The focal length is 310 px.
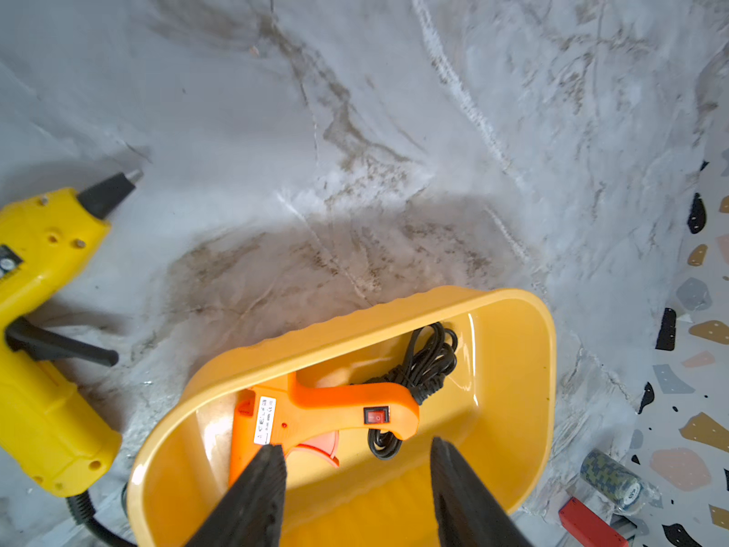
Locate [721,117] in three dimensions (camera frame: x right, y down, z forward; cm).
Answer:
(42.4, -17.3, 37.9)

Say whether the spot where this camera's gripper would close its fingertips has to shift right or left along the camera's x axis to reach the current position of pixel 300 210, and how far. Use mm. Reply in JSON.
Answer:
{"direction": "left", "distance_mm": 38}

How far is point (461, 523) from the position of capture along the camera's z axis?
0.217ft

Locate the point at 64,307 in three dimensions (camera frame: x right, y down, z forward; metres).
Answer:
(-0.153, 0.016, 0.152)

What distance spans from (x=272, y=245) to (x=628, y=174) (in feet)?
1.09

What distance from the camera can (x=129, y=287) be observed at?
16.1 cm

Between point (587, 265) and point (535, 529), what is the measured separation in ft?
0.95

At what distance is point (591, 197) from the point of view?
0.935 ft

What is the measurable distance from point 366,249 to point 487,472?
191 mm

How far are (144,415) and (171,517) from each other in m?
0.06

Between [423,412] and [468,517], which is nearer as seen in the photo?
[468,517]

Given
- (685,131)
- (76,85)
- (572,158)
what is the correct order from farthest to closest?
(685,131)
(572,158)
(76,85)

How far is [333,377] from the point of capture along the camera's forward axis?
211 mm

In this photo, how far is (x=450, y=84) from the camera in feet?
0.70

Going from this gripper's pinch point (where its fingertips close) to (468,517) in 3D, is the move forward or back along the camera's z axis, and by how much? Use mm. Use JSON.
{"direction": "back", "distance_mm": 31}

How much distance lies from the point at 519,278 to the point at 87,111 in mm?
301

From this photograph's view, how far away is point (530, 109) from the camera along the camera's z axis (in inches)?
9.50

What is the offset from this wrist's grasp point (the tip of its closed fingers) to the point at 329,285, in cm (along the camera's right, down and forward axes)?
(-2.2, -4.6, 11.0)

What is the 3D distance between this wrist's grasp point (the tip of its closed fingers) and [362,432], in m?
0.15

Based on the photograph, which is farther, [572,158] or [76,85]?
[572,158]

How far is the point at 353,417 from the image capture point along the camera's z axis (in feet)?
0.58

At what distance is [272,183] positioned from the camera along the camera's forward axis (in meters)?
0.18

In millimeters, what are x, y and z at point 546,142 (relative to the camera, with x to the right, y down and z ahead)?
(146, -98, 253)

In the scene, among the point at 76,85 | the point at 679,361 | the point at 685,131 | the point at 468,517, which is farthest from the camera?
the point at 679,361

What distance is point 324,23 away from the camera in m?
0.18

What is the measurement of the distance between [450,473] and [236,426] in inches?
5.38

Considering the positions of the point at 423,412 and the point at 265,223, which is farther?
the point at 423,412
